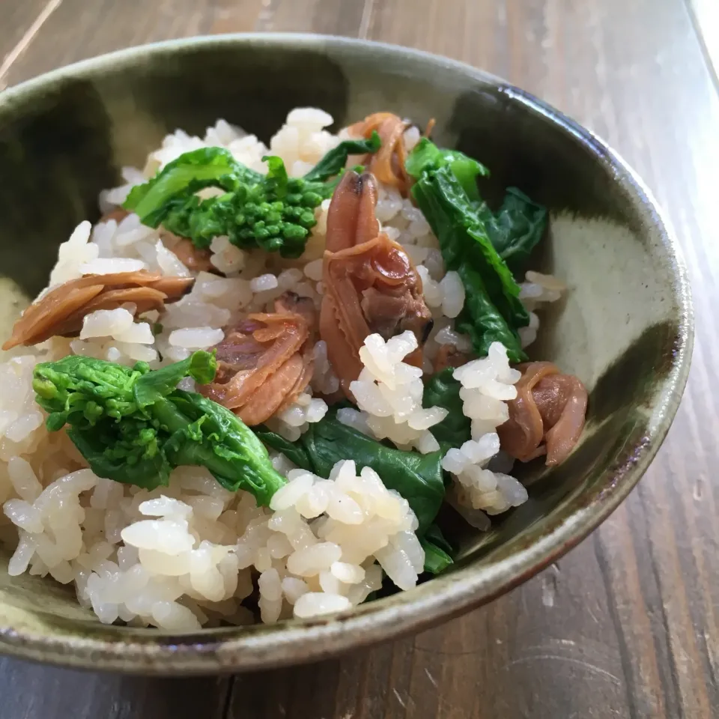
Query: Point 304,233 or the green leaf at 153,423: which one is nearer the camera?
Result: The green leaf at 153,423
Query: The leafy green vegetable at 240,200 or point 107,607: which one is nearer the camera?
Result: Point 107,607
Query: Tell me how far into the scene the brown clam meat at 365,281 sits, measured from the camera. No need to be exact.
Result: 17 cm
